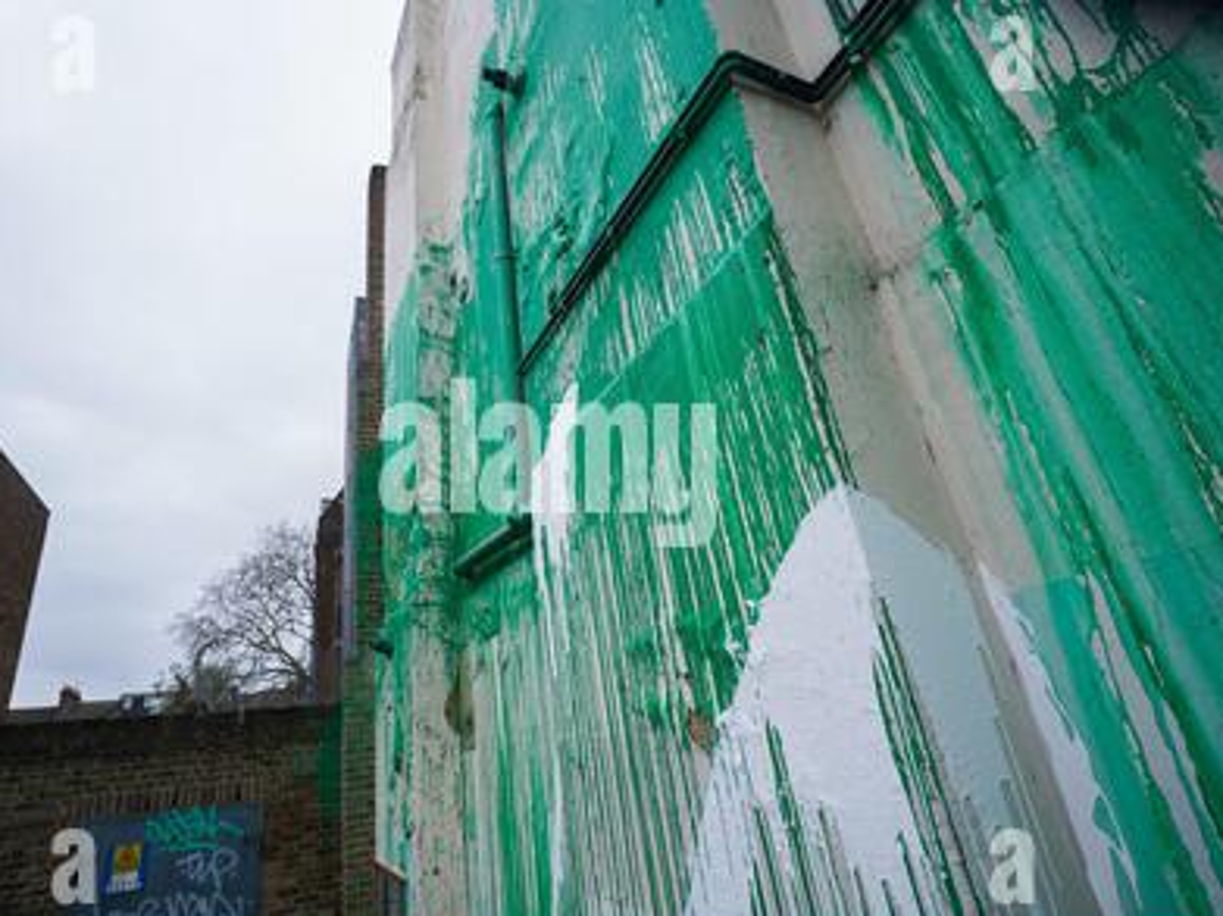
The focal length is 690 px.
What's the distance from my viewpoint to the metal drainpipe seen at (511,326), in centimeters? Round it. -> 427 centimeters.
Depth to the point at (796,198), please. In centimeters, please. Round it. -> 236 centimeters.
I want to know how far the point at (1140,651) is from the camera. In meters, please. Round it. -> 1.78 meters.
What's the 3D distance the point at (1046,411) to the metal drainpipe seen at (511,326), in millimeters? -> 2963 millimeters.
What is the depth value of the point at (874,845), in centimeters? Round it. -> 192 centimeters.
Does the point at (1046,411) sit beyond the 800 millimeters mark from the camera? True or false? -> True.
